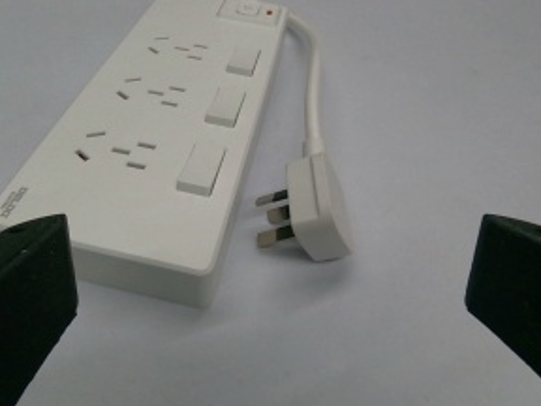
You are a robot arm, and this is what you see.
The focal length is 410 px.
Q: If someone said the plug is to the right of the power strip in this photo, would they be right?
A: Yes
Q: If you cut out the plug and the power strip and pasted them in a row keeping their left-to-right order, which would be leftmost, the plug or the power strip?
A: The power strip
